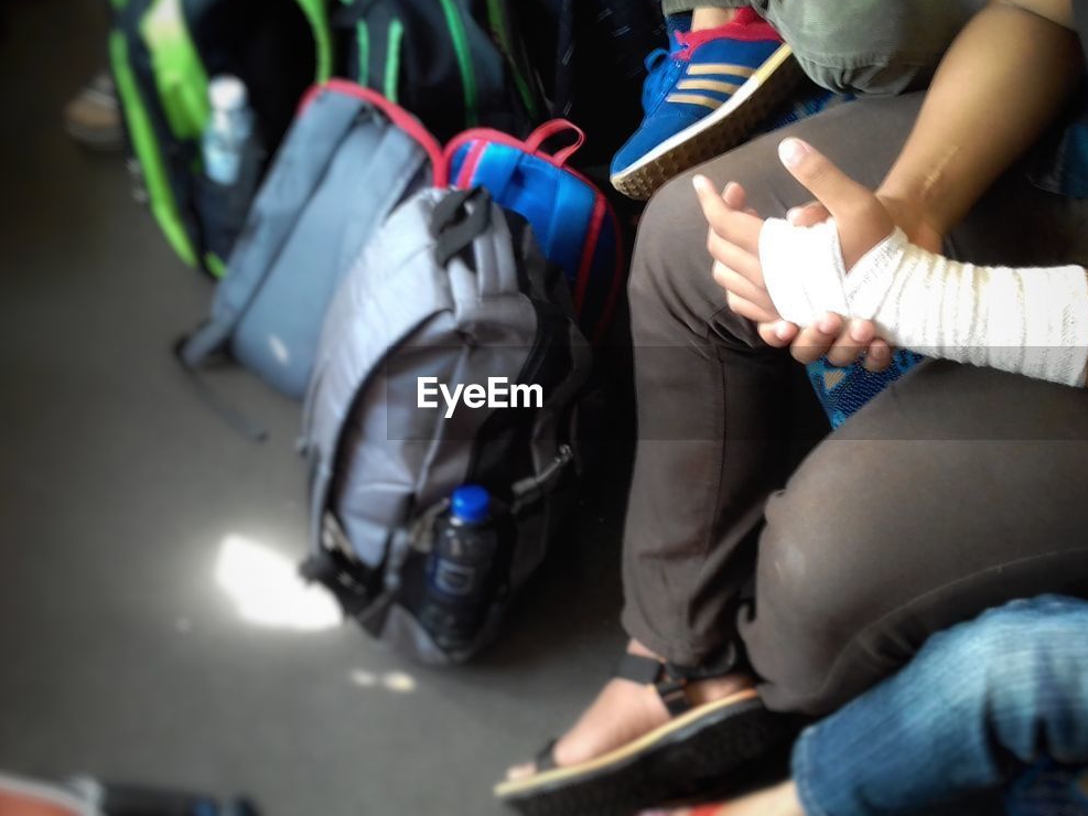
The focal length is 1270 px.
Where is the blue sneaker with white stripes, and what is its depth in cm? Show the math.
Location: (703, 99)
Opposite edges: (614, 186), (774, 30)
Size in pixels = sqrt((774 - 614)**2 + (186 - 30)**2) = 223 px
True size ~ 17.4 cm
Depth = focal length * true size / size in pixels = 1270 * 17.4 / 223 = 99.1 cm
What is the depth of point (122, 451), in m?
1.539
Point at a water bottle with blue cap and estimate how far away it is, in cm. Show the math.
Location: (461, 568)
Opposite edges: (448, 648), (475, 486)
Size in pixels = sqrt((475 - 448)**2 + (648 - 486)**2) = 164 px
True size ~ 16.9 cm
Depth = focal length * true size / size in pixels = 1270 * 16.9 / 164 = 130.9 cm
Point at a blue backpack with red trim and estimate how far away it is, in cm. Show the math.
Location: (551, 210)
Opposite edges: (488, 130), (618, 300)
Size in pixels = sqrt((618 - 488)**2 + (300 - 130)**2) = 214 px
True size ~ 20.7 cm
Depth = focal length * true size / size in pixels = 1270 * 20.7 / 214 = 122.8 cm
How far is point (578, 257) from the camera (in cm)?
124.0
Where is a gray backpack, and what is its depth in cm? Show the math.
Location: (412, 451)
Opposite edges: (391, 645), (481, 189)
Size in pixels = sqrt((481 - 391)**2 + (645 - 189)**2) = 465 px
True size ~ 46.4 cm
Depth = focal length * true size / size in pixels = 1270 * 46.4 / 465 = 126.7 cm
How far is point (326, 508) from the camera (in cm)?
135.4
